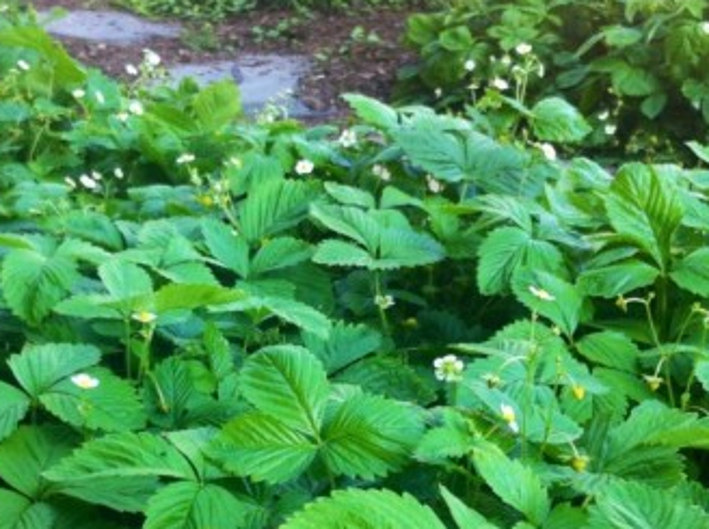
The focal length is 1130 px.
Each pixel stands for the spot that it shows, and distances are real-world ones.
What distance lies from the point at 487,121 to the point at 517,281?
74cm

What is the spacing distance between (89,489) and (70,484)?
0.07 ft

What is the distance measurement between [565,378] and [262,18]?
4.50 m

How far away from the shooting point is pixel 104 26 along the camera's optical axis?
5516 millimetres

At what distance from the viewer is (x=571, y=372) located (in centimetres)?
147

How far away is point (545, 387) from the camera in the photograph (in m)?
1.40

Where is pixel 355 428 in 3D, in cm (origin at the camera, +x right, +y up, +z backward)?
(0, -18, -121)

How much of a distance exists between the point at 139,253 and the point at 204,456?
0.51 metres

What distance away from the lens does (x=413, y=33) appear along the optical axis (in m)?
4.32

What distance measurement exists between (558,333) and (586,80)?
248 centimetres

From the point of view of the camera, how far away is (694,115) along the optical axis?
3905 millimetres

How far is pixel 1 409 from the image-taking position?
1.31 metres

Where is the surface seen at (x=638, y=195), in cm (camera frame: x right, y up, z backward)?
(43, 10, -176)

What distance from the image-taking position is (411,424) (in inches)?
49.4

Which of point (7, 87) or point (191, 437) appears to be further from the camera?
point (7, 87)

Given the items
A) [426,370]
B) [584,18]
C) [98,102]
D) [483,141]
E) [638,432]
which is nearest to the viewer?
[638,432]

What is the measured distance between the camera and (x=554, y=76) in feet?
13.4

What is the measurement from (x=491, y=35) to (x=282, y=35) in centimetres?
161

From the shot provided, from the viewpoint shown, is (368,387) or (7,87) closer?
(368,387)

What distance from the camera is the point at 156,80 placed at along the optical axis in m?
3.79

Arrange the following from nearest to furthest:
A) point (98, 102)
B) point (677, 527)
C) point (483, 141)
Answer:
point (677, 527) < point (483, 141) < point (98, 102)

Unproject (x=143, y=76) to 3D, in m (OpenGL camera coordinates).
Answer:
(-0.60, 0.54, -3.21)

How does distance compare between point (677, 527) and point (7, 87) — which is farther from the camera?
point (7, 87)
